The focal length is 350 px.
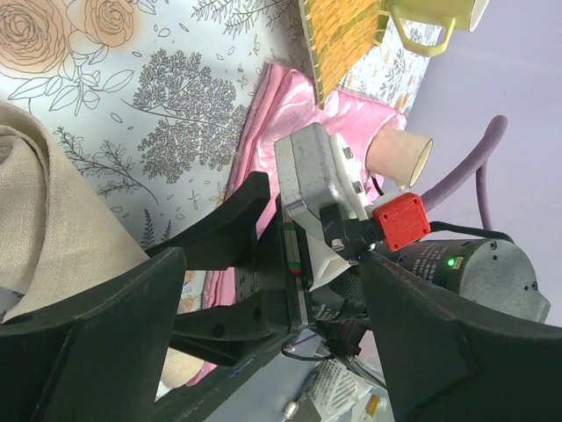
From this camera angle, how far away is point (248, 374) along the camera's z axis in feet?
1.88

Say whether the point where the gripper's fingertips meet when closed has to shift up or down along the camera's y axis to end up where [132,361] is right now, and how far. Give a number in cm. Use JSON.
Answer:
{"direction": "down", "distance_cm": 2.4}

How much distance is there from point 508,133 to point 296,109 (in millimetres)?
577

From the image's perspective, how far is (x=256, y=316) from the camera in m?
0.17

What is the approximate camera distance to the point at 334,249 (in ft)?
0.49

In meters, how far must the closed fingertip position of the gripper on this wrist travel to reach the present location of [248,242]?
0.09

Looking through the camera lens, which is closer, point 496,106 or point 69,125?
point 69,125

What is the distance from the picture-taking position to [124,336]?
0.09 m

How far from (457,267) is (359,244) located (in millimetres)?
55

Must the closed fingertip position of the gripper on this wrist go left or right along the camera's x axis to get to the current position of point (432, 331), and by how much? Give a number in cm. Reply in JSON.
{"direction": "right", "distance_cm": 3.9}

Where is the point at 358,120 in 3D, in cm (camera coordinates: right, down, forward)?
(11.2, -12.4, 45.5)

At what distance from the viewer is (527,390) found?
55mm

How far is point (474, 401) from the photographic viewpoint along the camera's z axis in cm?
6.7

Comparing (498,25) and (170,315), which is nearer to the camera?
(170,315)

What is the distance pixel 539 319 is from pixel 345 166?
128 millimetres

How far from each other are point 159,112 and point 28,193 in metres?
0.10

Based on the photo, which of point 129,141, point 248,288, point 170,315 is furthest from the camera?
point 248,288

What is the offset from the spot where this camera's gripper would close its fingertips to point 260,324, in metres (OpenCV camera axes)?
(-0.005, 0.035, 0.017)

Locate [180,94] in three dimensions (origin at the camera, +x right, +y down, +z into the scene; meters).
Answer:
(-0.062, -0.079, 0.227)

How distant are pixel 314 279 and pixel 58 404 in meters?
0.13

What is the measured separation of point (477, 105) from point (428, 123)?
0.10 meters

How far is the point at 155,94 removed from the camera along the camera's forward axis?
21.2 cm

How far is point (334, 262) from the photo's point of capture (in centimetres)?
18.0

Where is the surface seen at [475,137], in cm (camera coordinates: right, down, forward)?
(41.7, -15.8, 70.6)

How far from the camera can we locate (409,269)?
0.624 ft

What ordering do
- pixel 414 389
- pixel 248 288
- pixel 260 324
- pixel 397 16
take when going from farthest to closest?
pixel 397 16 > pixel 248 288 > pixel 260 324 > pixel 414 389

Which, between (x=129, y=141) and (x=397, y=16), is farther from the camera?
(x=397, y=16)
